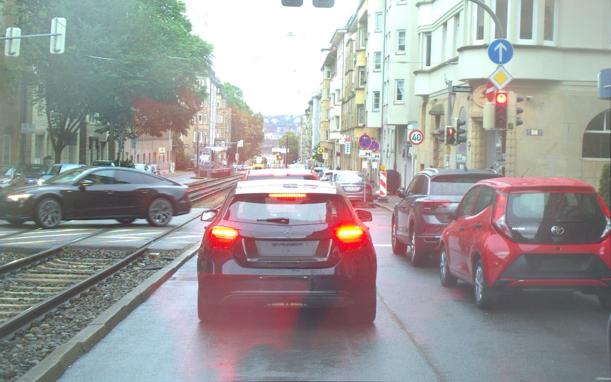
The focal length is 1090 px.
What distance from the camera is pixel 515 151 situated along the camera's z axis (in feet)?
121

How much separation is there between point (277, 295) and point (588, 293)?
3.78 m

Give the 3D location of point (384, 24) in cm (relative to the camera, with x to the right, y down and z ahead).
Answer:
(558, -1113, 7538)

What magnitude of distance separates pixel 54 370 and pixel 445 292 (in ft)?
23.1

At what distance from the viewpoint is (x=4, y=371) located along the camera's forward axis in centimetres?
839

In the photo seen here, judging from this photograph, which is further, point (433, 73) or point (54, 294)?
point (433, 73)

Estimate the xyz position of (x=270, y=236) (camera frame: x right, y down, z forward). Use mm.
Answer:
(-312, 464, 10368)

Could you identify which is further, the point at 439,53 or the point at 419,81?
the point at 419,81

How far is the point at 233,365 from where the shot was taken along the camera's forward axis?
1019 cm

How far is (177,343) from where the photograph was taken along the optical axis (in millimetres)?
9773

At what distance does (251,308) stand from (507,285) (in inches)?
120

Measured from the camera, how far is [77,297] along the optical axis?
12780mm

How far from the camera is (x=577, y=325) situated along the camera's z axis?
11556mm

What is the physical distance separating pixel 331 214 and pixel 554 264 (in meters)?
2.83

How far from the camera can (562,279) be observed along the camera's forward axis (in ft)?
38.5

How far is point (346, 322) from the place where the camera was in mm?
10780

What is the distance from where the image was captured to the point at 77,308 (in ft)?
39.9

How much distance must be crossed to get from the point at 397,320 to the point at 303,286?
94 centimetres

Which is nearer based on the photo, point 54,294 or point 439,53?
point 54,294

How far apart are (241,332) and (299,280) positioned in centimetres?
73

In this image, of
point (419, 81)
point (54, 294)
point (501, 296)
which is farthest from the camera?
point (419, 81)

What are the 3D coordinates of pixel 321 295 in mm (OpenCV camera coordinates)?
(171, 1018, 10280)

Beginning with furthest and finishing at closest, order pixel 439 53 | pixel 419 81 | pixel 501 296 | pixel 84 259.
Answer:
1. pixel 419 81
2. pixel 439 53
3. pixel 84 259
4. pixel 501 296
